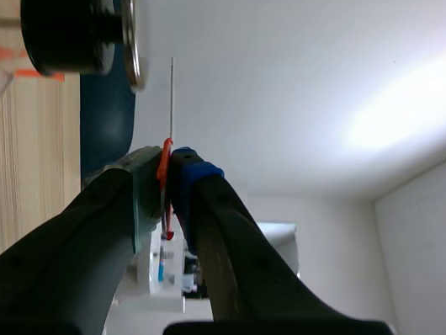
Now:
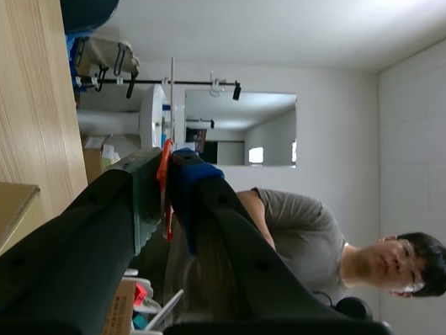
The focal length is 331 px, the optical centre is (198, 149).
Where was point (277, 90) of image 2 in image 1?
[275, 219]
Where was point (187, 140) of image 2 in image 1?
[185, 272]
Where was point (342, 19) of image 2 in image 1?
[329, 154]
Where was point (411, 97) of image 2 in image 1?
[409, 225]
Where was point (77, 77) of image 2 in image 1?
hidden
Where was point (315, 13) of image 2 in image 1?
[305, 149]
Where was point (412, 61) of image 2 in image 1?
[403, 191]
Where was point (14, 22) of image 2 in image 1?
[42, 170]
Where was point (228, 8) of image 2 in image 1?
[225, 145]
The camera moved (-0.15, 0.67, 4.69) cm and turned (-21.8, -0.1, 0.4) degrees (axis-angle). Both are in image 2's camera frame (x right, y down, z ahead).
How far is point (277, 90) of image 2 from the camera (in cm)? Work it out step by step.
Same point in image 1: (275, 219)
Lens distortion: small
Corrected for the turn = (275, 219) rotated by (21.8, 0.1, -0.4) degrees = (275, 91)
Parallax in x = 275 − 277 = -2 px, too small to triangulate
Estimated depth ≈ 269.6 cm
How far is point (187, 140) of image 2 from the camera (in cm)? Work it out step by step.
Same point in image 1: (185, 272)
Lens distortion: small
Corrected for the turn = (185, 272) rotated by (21.8, 0.1, -0.4) degrees = (187, 141)
Parallax in y = 141 − 140 = 1 px, too small to triangulate
Estimated depth ≈ 283.7 cm
